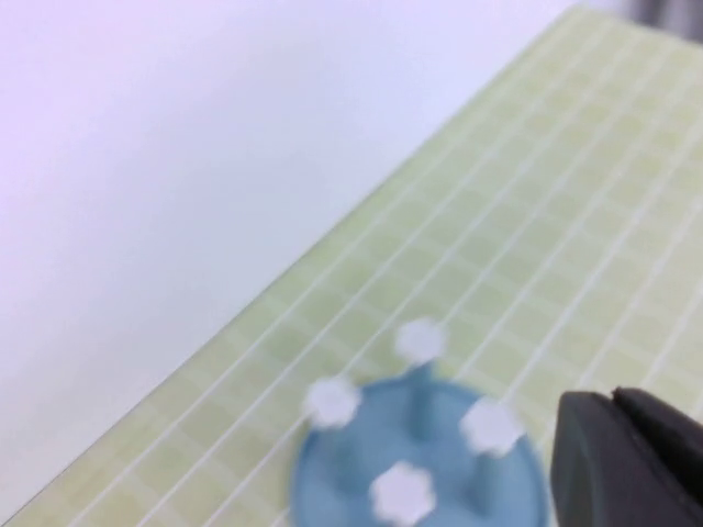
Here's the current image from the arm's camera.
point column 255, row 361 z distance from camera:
20 inches.
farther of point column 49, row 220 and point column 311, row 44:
Point column 311, row 44.
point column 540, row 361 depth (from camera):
19 inches.
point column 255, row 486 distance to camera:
17 inches.
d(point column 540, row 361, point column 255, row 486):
9 inches.
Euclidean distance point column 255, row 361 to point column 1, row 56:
11 inches.
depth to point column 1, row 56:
12 inches.
